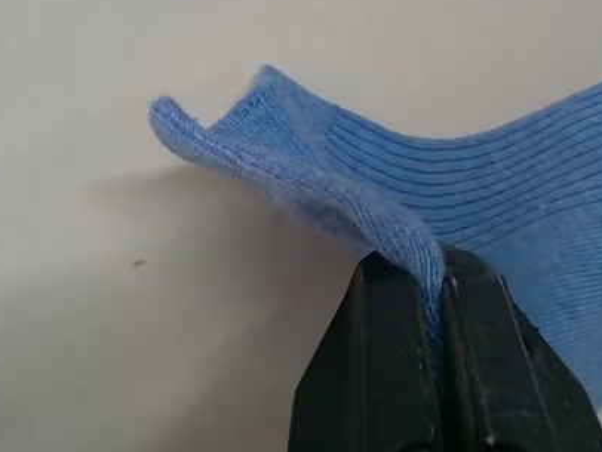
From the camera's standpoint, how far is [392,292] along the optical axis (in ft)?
0.235

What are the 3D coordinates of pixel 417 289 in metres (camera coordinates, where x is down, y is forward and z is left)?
(0.008, 0.073, -0.014)

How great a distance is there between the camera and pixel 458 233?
0.118 m

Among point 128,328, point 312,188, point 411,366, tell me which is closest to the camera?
point 411,366

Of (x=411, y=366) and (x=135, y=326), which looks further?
(x=135, y=326)

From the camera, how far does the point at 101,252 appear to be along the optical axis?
116 mm

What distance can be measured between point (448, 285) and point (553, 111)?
0.218 ft

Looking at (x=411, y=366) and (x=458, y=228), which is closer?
(x=411, y=366)

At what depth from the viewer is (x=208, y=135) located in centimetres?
9.8

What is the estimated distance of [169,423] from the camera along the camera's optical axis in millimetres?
106

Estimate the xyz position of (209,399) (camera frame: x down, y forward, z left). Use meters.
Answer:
(0.031, 0.109, 0.016)

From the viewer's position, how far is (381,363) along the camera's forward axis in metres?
0.064

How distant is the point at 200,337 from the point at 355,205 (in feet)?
0.154

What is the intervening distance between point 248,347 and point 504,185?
0.061 metres

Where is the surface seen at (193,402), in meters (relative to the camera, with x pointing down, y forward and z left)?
(0.031, 0.108, 0.019)

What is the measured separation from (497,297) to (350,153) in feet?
0.188

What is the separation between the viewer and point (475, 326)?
0.220 ft

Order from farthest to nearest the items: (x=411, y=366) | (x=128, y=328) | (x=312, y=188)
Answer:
(x=128, y=328)
(x=312, y=188)
(x=411, y=366)

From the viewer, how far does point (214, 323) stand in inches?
4.54

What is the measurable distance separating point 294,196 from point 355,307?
0.028m

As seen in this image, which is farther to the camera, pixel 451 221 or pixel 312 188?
pixel 451 221

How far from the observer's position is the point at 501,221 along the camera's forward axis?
0.119 meters

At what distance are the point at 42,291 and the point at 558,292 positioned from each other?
10.1 cm
